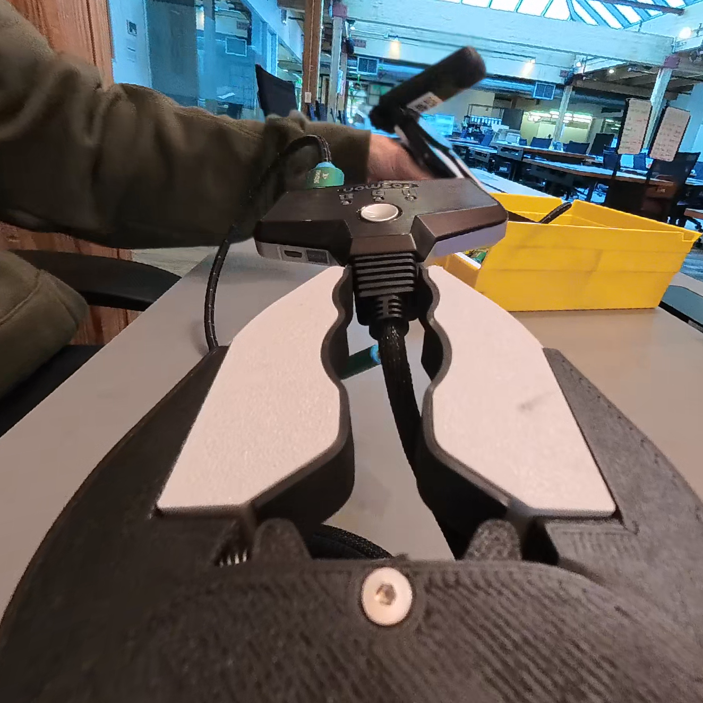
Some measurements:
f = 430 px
Q1. what depth is the point at (309, 316) at
[inches] Digits only.
A1. 4.1

Q2. Quick check: how far is the point at (679, 172) from the point at (13, 327)? [inches] Digits only.
A2. 169.7

Q3. Which one is more in the foreground, the point at (18, 468) or the point at (341, 479)?
A3. point at (341, 479)

